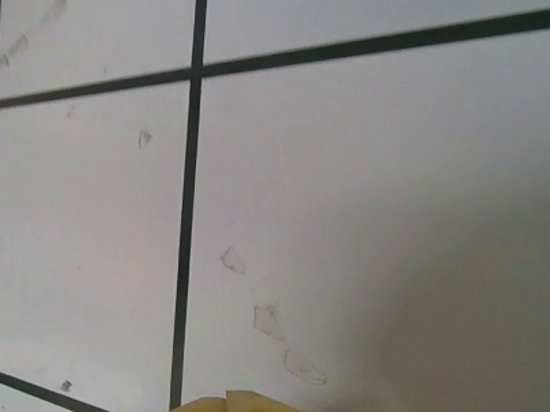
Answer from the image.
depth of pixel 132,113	15.7 cm.
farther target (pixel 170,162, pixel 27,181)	Pixel 27,181.
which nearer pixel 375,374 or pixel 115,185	Pixel 375,374.
